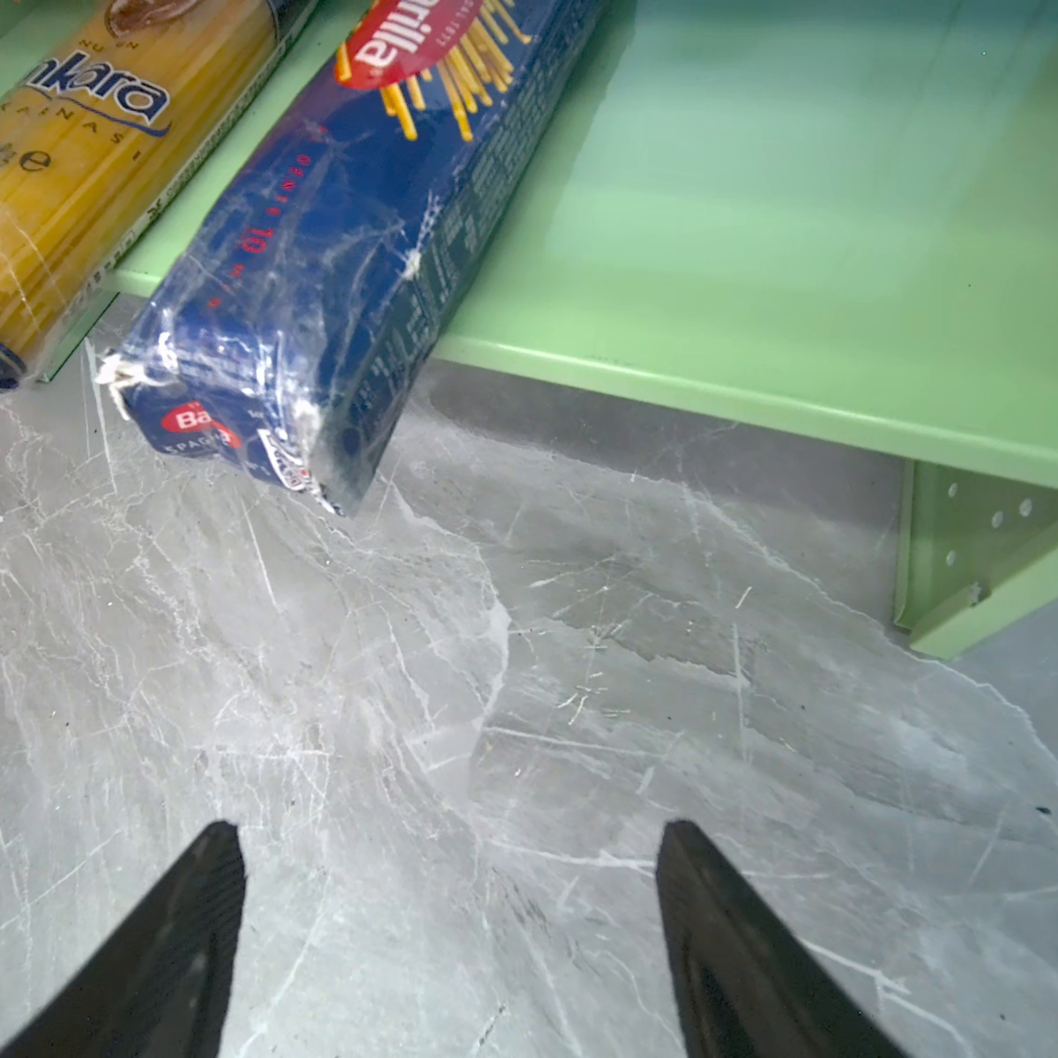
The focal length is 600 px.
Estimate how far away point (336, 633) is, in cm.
27.7
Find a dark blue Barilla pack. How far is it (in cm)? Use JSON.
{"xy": [330, 265], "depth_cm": 13.1}
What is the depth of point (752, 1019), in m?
0.068
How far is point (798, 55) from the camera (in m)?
0.209
